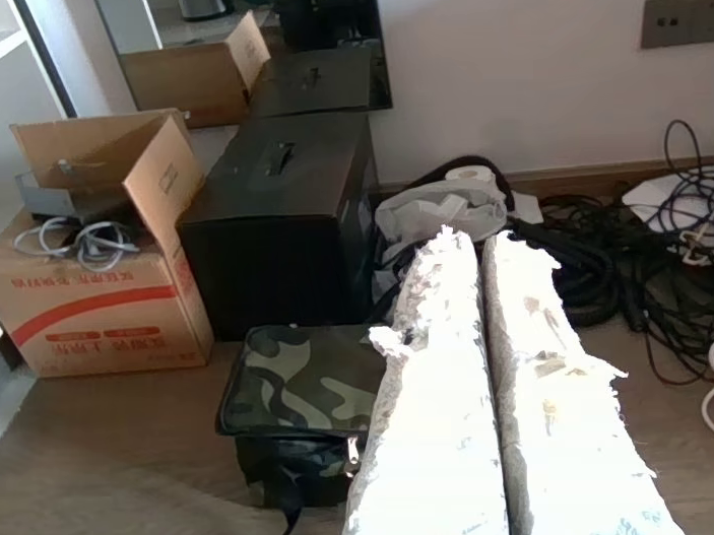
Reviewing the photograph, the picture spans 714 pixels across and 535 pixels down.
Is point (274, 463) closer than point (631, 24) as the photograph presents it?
Yes

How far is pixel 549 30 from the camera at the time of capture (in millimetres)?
1191

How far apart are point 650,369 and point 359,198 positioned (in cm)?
54.5

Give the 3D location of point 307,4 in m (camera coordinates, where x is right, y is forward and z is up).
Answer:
(-0.082, 1.165, 0.450)

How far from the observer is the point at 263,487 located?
0.853 meters

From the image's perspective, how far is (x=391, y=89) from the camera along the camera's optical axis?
1.281m

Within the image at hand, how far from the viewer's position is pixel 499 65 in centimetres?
123.9

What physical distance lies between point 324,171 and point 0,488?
679mm

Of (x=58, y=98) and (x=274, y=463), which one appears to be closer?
(x=274, y=463)

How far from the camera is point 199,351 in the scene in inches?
43.98

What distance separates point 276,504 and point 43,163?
0.744 m

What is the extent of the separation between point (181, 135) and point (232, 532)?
2.078 ft

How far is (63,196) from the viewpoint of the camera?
1056mm

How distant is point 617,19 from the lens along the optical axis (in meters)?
1.167

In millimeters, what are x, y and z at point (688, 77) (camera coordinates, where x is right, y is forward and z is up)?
(635, 1217, 364)

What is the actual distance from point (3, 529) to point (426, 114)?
3.229 feet

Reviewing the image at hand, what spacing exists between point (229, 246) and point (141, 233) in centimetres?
13.2

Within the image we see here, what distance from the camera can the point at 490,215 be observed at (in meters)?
1.193

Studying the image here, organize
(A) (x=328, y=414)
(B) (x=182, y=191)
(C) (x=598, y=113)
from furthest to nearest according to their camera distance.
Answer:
(C) (x=598, y=113)
(B) (x=182, y=191)
(A) (x=328, y=414)

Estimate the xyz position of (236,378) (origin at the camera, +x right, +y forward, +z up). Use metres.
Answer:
(-0.151, 0.849, -0.142)

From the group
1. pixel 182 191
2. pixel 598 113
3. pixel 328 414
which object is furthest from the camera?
pixel 598 113

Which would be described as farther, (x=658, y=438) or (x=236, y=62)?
(x=236, y=62)

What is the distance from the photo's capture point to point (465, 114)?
51.37 inches
